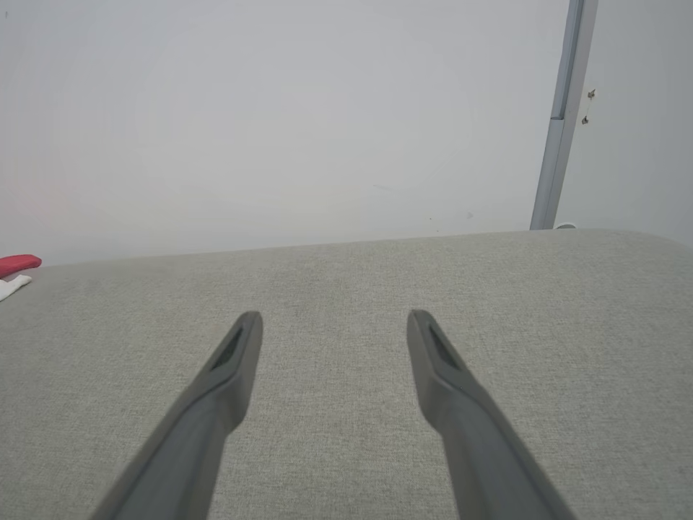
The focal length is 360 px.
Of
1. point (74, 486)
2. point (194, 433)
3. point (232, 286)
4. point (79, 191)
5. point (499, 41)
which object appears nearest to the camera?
point (194, 433)

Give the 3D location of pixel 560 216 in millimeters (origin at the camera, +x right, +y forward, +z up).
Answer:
(406, 700, 83)

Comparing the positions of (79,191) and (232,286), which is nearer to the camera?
(232,286)

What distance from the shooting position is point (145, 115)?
1.793 feet

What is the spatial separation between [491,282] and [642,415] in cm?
15.8

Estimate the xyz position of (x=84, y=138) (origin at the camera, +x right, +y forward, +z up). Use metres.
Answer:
(-0.435, 0.564, 0.202)

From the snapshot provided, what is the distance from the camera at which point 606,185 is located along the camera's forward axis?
0.67 meters

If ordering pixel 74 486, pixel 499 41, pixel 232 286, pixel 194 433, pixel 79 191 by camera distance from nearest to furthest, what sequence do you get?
pixel 194 433, pixel 74 486, pixel 232 286, pixel 499 41, pixel 79 191

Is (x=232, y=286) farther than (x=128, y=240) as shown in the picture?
No

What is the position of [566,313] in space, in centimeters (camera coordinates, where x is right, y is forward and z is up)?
(19.0, 31.9, -4.6)

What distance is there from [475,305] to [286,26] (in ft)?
1.46

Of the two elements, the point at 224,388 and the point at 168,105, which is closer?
the point at 224,388

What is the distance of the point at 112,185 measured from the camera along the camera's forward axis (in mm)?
604

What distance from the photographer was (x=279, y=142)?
1.872 feet

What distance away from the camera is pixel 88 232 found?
2.142 ft

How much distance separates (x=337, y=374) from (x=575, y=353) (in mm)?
181

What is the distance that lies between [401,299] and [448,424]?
27.2 centimetres

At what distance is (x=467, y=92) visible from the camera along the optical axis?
1.757 feet

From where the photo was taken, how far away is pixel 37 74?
51.2 cm

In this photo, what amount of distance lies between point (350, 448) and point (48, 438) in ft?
0.75

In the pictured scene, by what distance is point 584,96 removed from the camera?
0.59 m

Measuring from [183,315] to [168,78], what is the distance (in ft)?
1.26

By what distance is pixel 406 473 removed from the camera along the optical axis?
0.706 ft
